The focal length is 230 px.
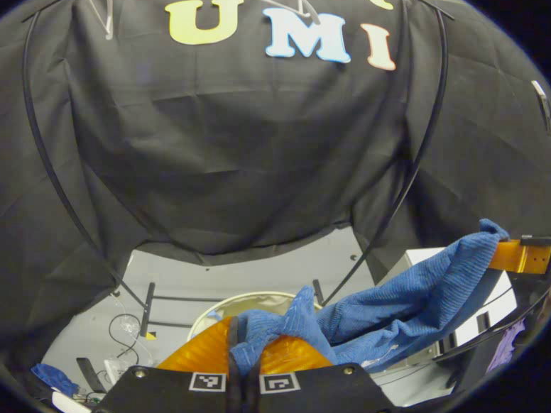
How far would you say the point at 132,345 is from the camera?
74.1cm

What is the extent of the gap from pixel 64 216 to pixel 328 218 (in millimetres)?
1485

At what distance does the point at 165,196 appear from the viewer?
1.052m

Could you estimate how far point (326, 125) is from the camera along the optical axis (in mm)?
991

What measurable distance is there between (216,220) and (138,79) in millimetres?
899

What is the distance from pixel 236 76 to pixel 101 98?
632mm

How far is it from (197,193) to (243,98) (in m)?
0.562

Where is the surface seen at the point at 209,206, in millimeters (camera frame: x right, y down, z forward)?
(-336, 3, 1127)

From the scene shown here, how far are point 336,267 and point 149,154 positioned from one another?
1254mm

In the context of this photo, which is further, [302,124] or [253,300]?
[302,124]

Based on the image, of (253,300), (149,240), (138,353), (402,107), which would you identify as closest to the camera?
(253,300)

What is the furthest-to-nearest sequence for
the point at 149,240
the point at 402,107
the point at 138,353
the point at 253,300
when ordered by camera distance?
1. the point at 149,240
2. the point at 402,107
3. the point at 138,353
4. the point at 253,300

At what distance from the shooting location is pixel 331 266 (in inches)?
52.19

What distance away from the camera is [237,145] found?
3.136ft

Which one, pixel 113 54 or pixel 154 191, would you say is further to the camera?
pixel 154 191

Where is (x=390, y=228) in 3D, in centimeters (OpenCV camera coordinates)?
(76.9, 16.7, 135.8)

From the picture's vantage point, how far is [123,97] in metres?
0.721

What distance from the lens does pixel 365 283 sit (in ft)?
4.121

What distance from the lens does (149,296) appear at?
997 millimetres

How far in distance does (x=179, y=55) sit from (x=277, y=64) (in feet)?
1.364

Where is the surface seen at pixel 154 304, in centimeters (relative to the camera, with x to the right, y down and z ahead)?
(-62.4, 60.6, 98.2)

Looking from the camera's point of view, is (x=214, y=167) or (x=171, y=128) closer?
(x=171, y=128)

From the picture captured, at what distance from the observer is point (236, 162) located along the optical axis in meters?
1.005
